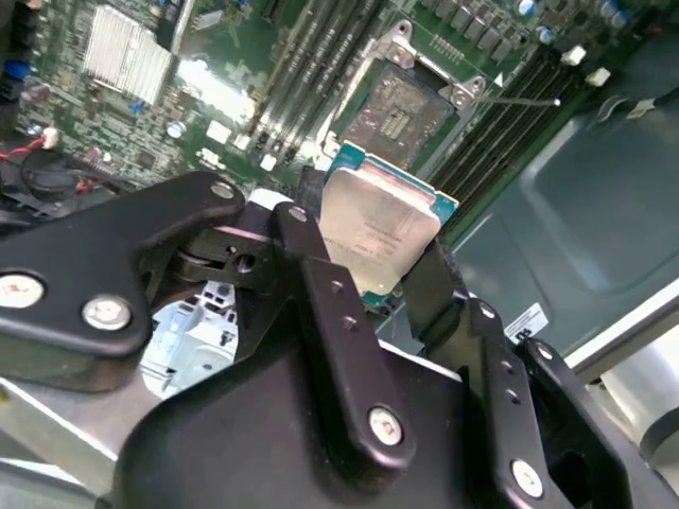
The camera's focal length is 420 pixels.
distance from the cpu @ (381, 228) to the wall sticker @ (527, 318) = 120 millimetres
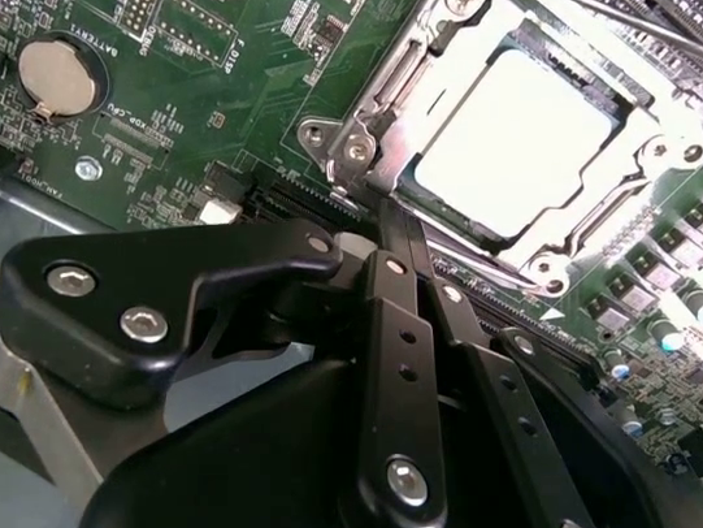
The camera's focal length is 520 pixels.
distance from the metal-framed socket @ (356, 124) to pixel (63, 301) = 93 millimetres
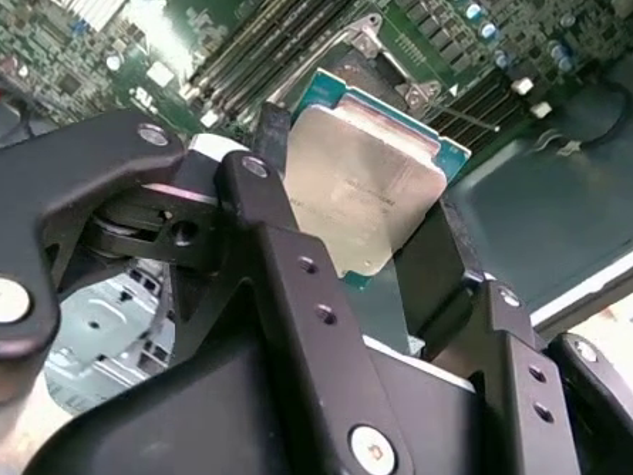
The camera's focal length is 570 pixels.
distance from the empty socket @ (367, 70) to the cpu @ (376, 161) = 214 millimetres
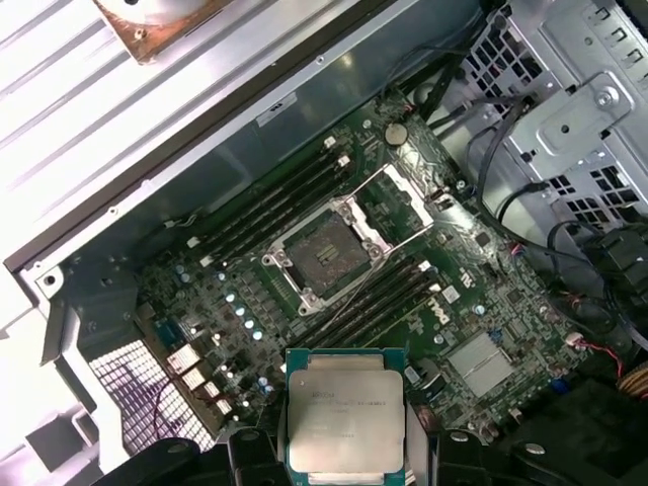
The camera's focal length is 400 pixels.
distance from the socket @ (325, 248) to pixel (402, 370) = 211 millimetres
